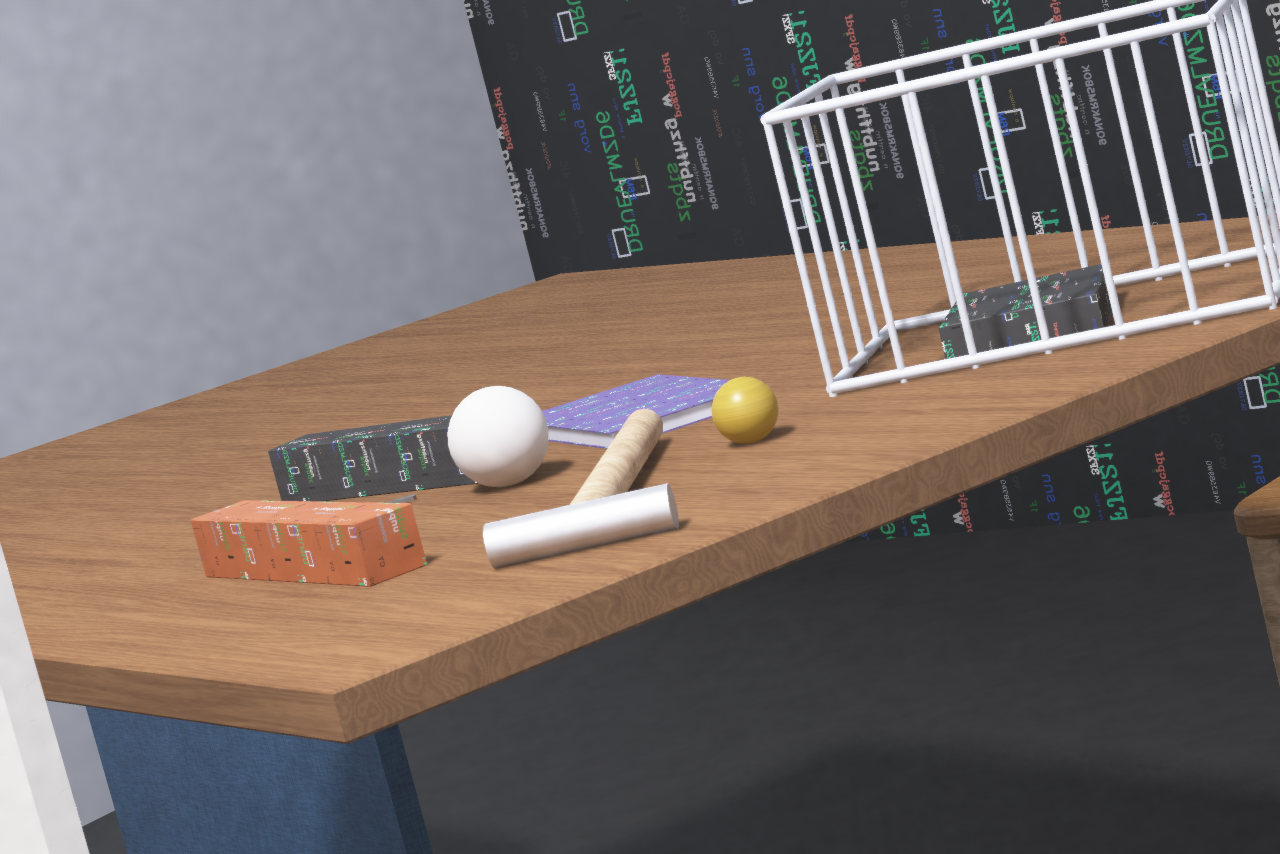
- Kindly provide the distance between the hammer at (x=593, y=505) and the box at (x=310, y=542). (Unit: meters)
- I get 0.20 metres.
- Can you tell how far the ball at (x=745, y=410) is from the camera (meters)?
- 2.12 metres or so.
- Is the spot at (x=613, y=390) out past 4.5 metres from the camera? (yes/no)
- no
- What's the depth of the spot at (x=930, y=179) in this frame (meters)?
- 2.19 metres.
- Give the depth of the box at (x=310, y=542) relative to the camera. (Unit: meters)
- 2.03 metres or so.
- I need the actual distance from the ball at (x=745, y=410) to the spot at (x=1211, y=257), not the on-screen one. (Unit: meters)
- Best guess: 0.43 metres.
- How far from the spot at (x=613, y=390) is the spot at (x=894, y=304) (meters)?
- approx 0.27 metres
